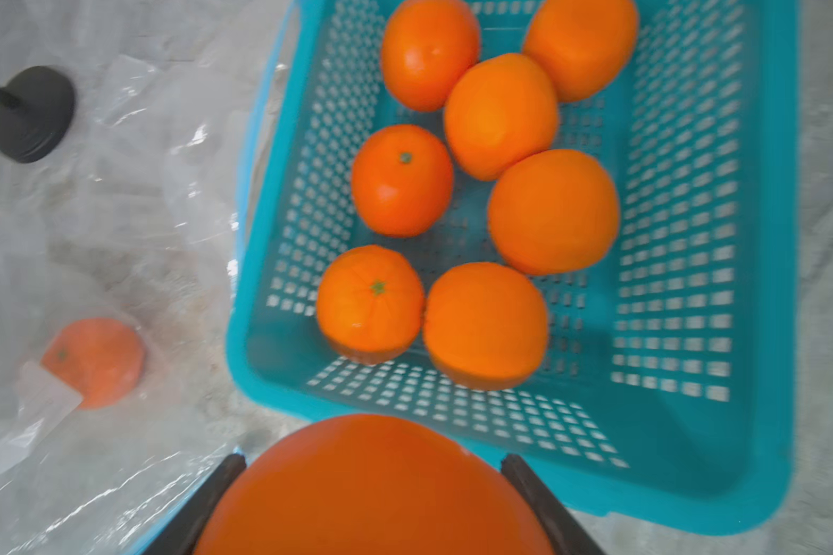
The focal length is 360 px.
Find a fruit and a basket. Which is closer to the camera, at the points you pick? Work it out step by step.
Fruit: at (504, 106), depth ≈ 24.3 cm
Basket: at (649, 422), depth ≈ 20.3 cm
Depths: 20.3 < 24.3
Closer to the camera: basket
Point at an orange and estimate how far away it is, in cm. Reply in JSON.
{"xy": [585, 24], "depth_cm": 24.3}
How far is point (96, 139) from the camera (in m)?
0.432
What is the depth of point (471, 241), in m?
0.298
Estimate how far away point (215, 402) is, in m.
0.324
